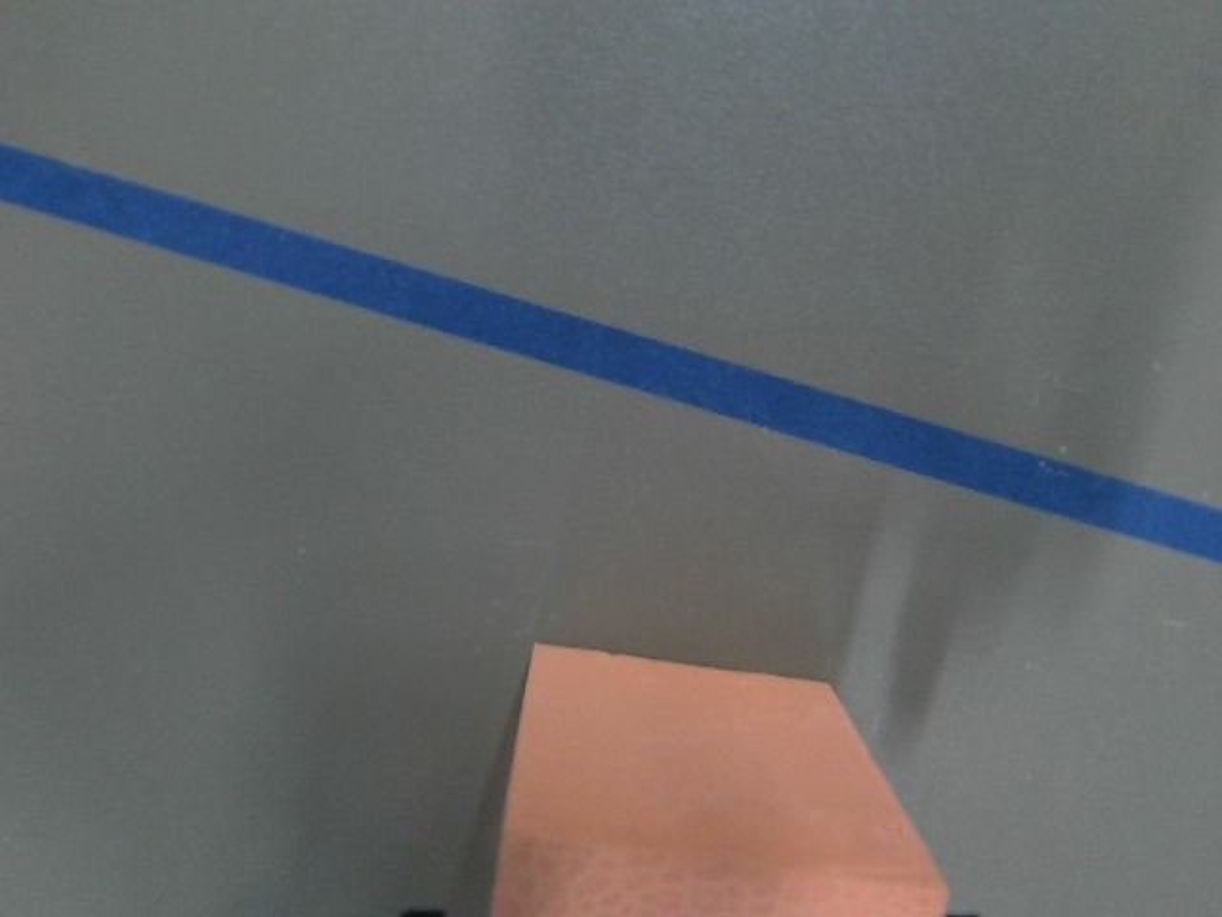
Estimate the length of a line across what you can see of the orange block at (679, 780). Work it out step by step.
True size: about 6.1 cm
Edge pixels: (512, 780), (884, 780)
Apparent size = 884 - 512 = 372 px
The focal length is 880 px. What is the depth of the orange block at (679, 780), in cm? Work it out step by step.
Distance = focal length * true size / apparent size = 880 * 6.1 / 372 = 14.4 cm
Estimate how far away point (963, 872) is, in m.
0.187
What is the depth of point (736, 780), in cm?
13.7
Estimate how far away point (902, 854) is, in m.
0.124
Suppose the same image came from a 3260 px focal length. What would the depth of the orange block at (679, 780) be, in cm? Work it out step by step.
Distance = focal length * true size / apparent size = 3260 * 6.1 / 372 = 53.5 cm
